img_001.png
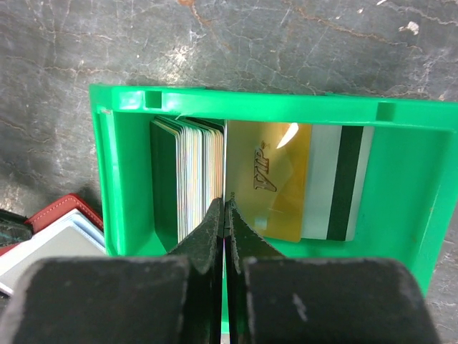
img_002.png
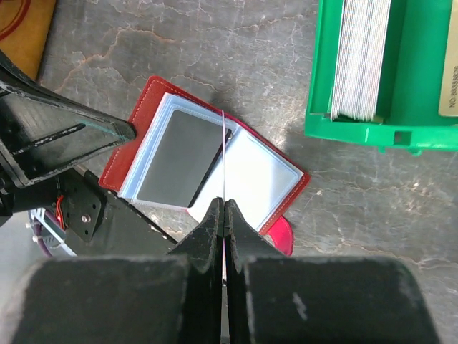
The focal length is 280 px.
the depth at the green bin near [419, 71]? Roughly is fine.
19 centimetres
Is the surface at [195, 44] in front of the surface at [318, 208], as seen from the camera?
no
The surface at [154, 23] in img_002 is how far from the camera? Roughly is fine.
28 centimetres
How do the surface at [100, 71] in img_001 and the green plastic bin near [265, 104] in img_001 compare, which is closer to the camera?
the green plastic bin near [265, 104] in img_001
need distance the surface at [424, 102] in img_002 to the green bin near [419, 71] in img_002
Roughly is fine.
2 centimetres
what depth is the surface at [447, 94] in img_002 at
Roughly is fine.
18 centimetres
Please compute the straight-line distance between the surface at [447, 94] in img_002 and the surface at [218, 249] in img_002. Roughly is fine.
18 centimetres
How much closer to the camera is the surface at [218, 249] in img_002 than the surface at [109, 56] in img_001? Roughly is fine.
10 centimetres
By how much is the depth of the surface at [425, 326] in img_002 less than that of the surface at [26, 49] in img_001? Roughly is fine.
16 centimetres
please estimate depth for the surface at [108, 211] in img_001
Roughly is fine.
16 centimetres
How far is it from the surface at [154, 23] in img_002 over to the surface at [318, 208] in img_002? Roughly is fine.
24 centimetres
